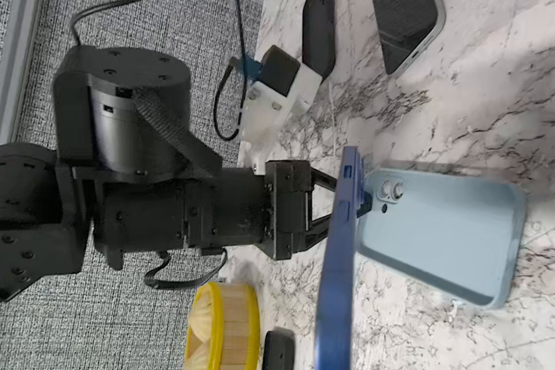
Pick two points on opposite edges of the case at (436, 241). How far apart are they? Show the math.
True size ≈ 7.6 cm
Edges: (428, 284), (450, 175)
Size in the image = √((450 − 428)² + (284 − 175)²) = 111 px
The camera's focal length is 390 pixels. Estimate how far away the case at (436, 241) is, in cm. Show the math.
Distance = focal length × true size / size in the image = 390 × 7.6 / 111 = 26.7 cm
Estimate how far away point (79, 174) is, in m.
0.23
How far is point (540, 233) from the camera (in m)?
0.22
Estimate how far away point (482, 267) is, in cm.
24.7
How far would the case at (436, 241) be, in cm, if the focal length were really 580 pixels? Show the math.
Distance = focal length × true size / size in the image = 580 × 7.6 / 111 = 39.7 cm
